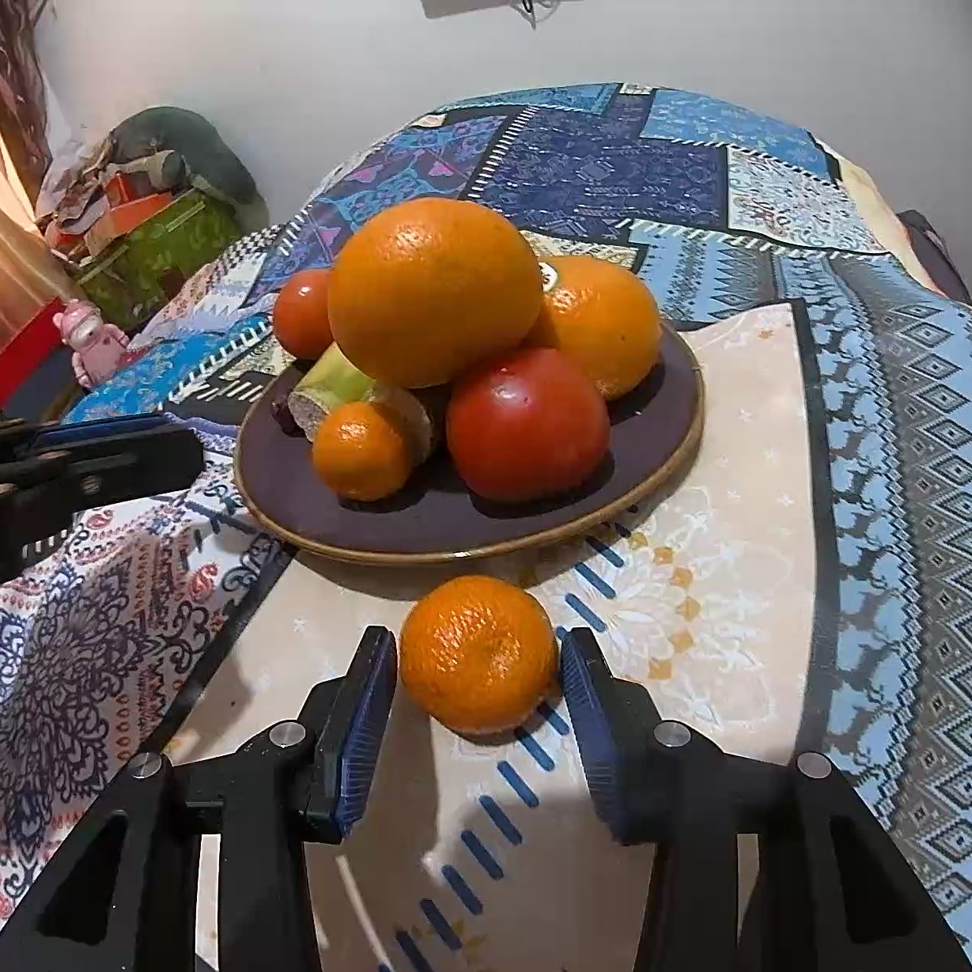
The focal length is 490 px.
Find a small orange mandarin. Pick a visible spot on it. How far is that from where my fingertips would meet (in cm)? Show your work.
Where the fingertips would meet: at (478, 659), depth ≈ 12.9 cm
Small orange mandarin: at (479, 653), depth ≈ 10.1 cm
Ahead = object depth − fingertip depth = 10.1 − 12.9 = -2.8 cm
Right of the fingertips ≈ 0.0 cm
Down from the fingertips ≈ -0.9 cm
Distance = √(ahead² + right² + down²) = √((-2.8)² + 0.0² + (-0.9)²) = 2.9 cm
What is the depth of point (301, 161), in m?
1.114
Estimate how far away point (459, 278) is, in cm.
11.0
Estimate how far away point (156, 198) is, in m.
0.989
